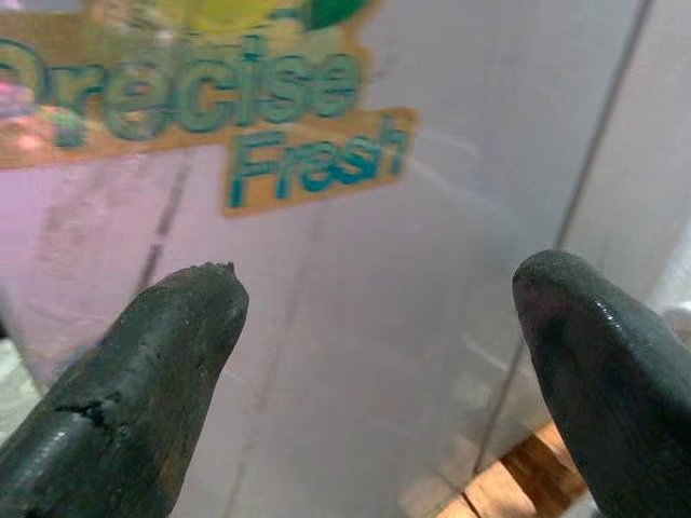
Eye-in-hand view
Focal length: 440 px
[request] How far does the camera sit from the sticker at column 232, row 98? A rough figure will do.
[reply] roughly 7 inches
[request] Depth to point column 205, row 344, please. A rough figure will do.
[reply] roughly 3 inches
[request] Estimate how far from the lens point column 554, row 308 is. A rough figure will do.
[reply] roughly 3 inches
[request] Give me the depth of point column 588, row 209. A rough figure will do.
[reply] roughly 18 inches
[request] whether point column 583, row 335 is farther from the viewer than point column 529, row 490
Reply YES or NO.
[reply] NO
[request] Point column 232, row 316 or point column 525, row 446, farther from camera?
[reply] point column 525, row 446
